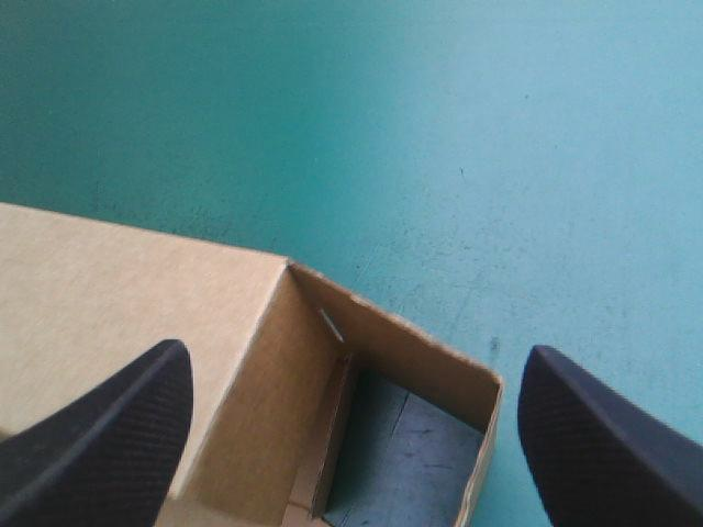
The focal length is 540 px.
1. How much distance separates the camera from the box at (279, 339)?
around 0.292 meters
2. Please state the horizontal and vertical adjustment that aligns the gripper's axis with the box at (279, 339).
left: 0.040 meters; down: 0.081 meters
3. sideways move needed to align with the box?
left: 0.040 meters
